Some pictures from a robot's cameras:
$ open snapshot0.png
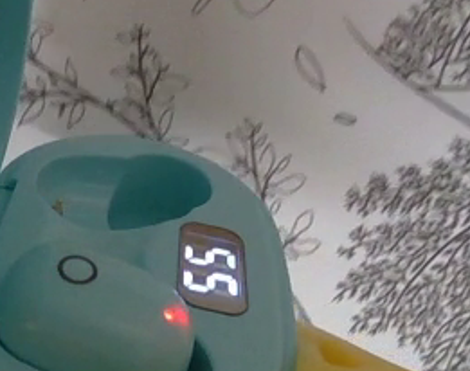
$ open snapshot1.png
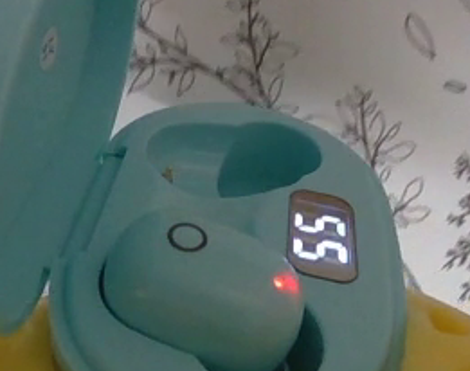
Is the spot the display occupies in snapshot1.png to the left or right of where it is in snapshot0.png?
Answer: right
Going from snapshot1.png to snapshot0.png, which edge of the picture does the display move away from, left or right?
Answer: right
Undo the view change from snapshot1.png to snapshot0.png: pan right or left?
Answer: left
